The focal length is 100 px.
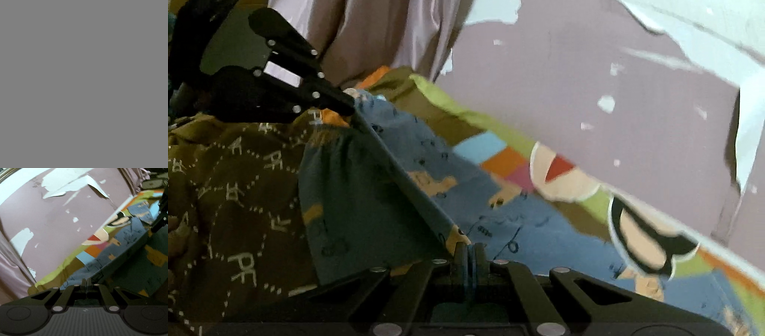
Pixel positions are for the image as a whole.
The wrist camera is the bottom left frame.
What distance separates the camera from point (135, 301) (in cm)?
6.1

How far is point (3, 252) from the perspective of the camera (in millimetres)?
277

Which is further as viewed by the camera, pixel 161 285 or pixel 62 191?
pixel 62 191

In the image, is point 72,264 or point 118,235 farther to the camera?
point 72,264

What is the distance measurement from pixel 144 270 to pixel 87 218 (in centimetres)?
39.7

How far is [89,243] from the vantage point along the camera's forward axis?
422 mm

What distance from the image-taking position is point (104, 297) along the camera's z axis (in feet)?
0.256

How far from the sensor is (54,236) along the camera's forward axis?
434mm

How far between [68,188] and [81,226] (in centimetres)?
22.1

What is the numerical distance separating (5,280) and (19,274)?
87mm

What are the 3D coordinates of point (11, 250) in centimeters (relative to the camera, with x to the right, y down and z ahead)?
(-29.1, -1.0, 30.5)

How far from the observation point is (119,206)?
600 mm

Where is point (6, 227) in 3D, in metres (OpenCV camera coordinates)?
(-0.340, -0.112, 0.311)

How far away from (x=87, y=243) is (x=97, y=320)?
394 mm

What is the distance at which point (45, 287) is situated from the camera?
335 mm

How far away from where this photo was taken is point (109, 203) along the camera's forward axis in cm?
55.0

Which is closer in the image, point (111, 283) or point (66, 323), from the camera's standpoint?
point (66, 323)
